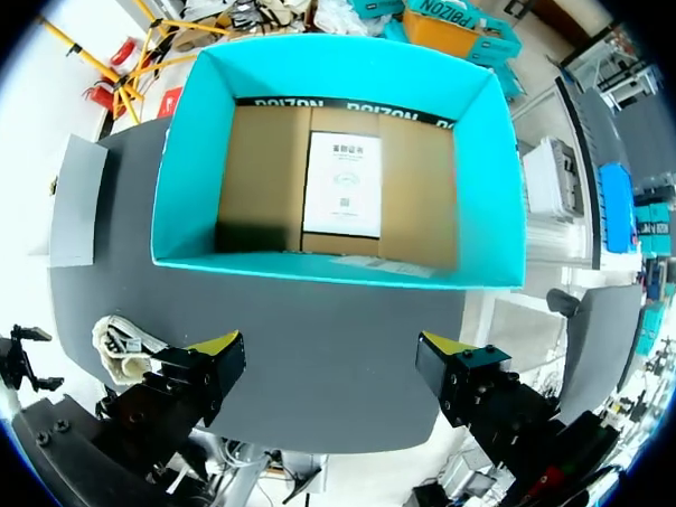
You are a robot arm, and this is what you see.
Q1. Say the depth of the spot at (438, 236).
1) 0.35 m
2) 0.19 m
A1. 1

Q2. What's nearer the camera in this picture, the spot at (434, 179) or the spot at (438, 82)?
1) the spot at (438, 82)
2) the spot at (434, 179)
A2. 1

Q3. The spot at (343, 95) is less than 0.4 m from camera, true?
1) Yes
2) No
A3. 1

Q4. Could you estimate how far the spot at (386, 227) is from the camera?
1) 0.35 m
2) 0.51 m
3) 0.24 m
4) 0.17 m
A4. 1

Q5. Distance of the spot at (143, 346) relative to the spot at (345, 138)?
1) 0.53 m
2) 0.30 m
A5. 1

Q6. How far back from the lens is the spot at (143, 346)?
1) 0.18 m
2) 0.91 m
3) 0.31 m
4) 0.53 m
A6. 3

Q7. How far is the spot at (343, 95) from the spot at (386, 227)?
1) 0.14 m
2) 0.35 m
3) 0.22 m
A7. 3

